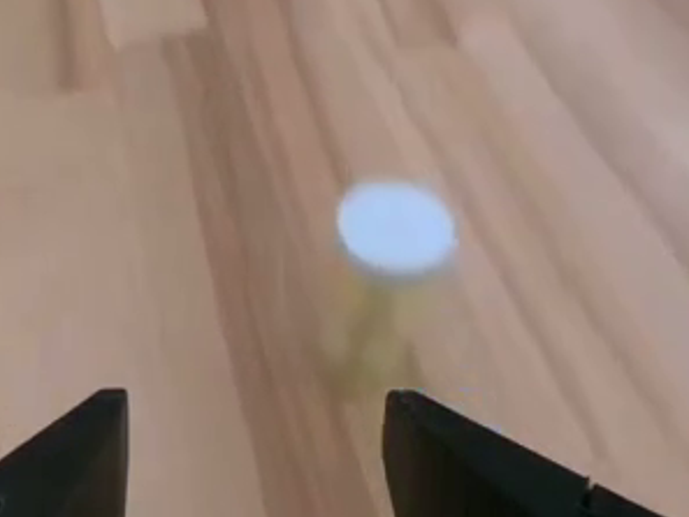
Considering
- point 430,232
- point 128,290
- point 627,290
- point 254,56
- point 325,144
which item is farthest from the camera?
point 254,56

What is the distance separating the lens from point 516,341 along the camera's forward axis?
0.760 ft

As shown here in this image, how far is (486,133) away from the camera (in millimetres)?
285

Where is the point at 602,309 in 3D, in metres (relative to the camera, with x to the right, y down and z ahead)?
(0.075, 0.016, 0.243)

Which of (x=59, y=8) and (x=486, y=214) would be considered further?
(x=59, y=8)

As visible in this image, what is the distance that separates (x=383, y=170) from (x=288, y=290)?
0.06 m

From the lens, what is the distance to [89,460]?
7.6 cm

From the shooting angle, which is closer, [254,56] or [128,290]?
[128,290]

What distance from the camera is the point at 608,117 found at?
29.7 cm

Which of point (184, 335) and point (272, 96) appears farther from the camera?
point (272, 96)

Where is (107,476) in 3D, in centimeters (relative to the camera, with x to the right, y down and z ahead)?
(-2.7, 2.5, 8.2)

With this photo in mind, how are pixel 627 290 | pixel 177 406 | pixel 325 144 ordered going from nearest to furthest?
1. pixel 177 406
2. pixel 627 290
3. pixel 325 144

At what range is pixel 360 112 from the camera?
28.4cm

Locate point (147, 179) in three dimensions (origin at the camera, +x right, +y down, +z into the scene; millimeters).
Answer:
(-68, -27, 252)

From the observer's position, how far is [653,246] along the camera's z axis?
26.1cm

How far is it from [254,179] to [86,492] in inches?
7.55

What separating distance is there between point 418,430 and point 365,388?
0.12 m

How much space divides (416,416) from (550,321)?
0.15 m

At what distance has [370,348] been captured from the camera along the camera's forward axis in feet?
0.69

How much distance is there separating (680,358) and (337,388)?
0.326 feet

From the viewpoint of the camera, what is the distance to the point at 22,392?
7.79 inches

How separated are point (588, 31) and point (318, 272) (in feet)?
0.54

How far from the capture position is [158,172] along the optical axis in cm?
25.5
